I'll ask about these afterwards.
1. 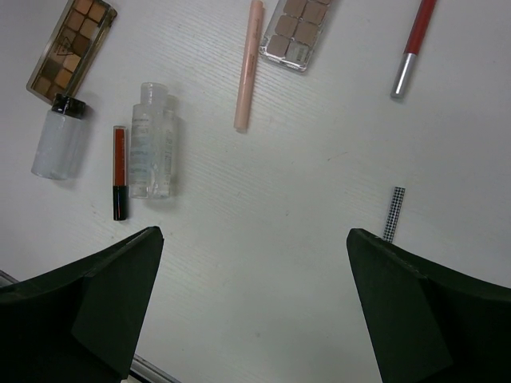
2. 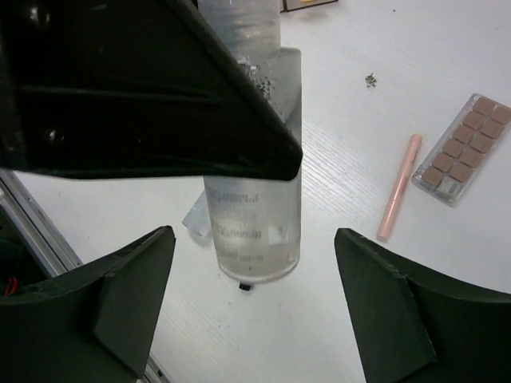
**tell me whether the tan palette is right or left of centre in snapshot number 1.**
left

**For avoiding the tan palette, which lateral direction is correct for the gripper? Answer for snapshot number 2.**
left

